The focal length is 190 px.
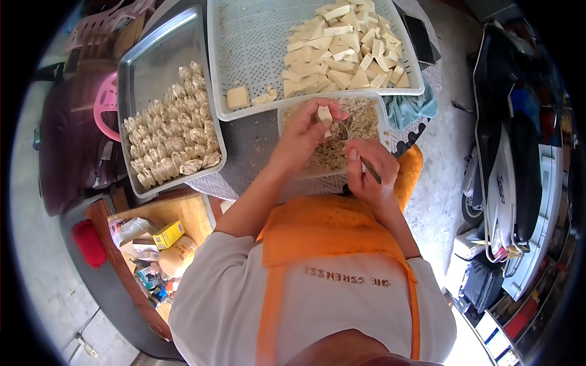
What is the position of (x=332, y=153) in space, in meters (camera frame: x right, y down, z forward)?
(0.070, -0.078, 0.359)

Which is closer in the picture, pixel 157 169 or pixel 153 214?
pixel 157 169

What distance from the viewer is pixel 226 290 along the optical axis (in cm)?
16.9

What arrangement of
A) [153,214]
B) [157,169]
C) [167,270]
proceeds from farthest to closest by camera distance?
[153,214] → [167,270] → [157,169]

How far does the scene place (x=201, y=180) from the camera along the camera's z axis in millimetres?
422

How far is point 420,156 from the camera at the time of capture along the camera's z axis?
0.505 m

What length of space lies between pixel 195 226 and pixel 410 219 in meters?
1.311

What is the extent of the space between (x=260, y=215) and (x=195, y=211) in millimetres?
416

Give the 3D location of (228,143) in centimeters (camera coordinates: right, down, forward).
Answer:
(-15.3, -11.2, 39.4)

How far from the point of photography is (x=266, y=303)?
0.162 m

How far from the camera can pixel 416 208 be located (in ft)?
3.679

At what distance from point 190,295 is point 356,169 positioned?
0.827ft

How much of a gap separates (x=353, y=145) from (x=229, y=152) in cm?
28.4

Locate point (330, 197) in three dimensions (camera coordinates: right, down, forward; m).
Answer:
(0.072, 0.011, 0.394)

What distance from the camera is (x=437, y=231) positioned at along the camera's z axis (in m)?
1.141

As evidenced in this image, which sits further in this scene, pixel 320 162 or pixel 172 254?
pixel 172 254

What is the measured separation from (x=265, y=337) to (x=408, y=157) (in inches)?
22.53

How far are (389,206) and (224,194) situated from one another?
36.2cm

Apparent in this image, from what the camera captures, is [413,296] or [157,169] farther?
[157,169]

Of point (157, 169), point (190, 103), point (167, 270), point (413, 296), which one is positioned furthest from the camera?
point (167, 270)

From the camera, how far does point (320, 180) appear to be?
41.9 cm

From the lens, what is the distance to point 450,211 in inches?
43.35

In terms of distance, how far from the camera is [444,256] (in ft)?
3.962
